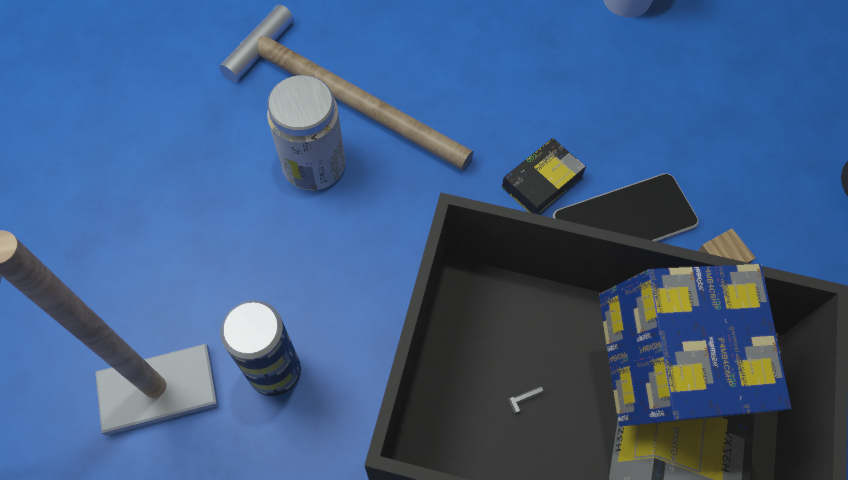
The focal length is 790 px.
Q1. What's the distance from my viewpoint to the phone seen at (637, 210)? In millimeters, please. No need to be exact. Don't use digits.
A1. Eight hundred sixty-five millimetres.

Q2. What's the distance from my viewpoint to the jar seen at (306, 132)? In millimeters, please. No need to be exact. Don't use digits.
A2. Seven hundred seventy-four millimetres.

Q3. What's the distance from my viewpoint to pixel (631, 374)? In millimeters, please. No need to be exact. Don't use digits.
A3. Six hundred fifty-two millimetres.

